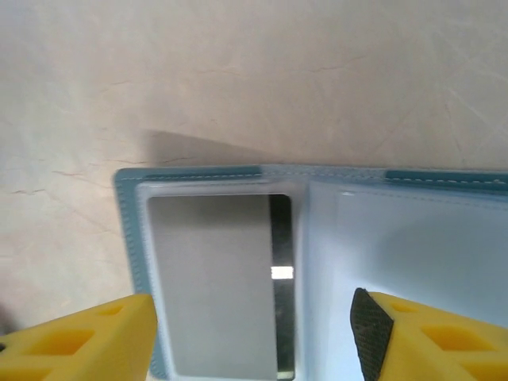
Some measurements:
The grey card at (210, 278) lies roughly 3.7 centimeters from the fingertips.
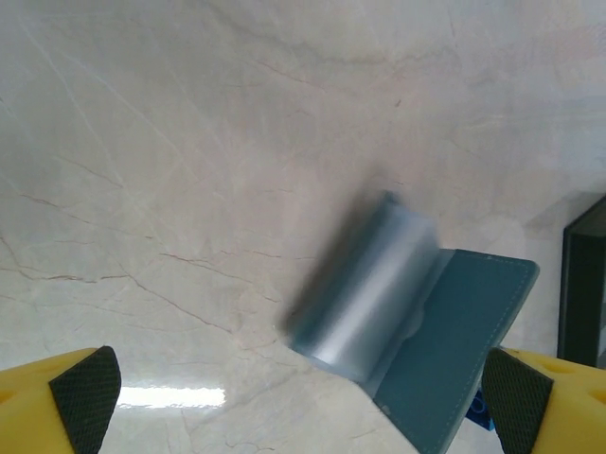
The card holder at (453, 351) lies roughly 13.0 centimeters from the fingertips.
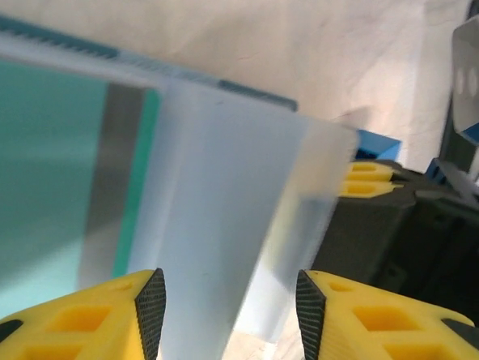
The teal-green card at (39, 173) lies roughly 6.3 centimeters from the fingertips.
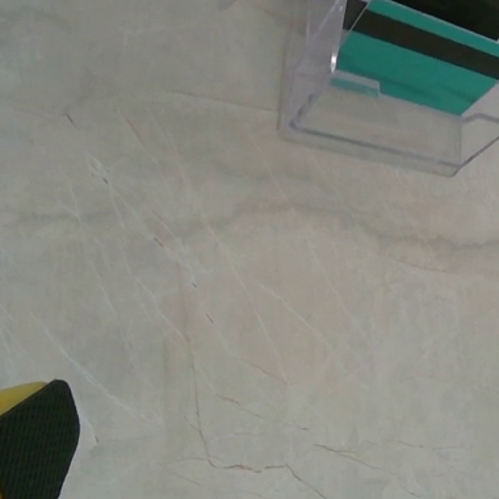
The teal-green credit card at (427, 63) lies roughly 18.9 centimeters from the fingertips.
